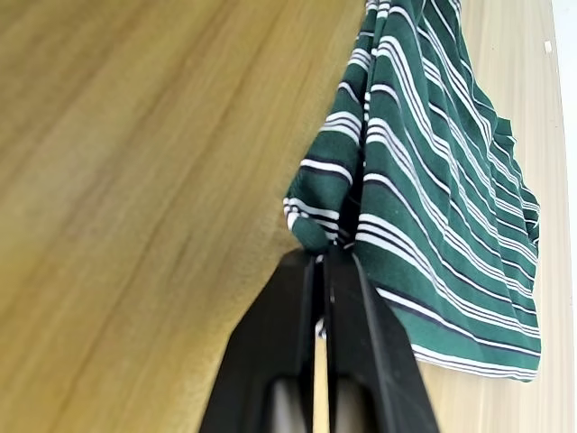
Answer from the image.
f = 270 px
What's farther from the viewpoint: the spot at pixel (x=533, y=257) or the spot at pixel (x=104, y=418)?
the spot at pixel (x=533, y=257)
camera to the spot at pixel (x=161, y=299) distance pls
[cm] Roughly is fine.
9 cm
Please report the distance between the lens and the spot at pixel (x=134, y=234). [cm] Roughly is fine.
9 cm
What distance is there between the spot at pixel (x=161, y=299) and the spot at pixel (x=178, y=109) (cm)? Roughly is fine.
7 cm
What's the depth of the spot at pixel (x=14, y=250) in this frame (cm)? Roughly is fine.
7 cm
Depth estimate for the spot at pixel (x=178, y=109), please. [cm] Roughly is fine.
10 cm
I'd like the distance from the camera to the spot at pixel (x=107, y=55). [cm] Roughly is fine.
9 cm
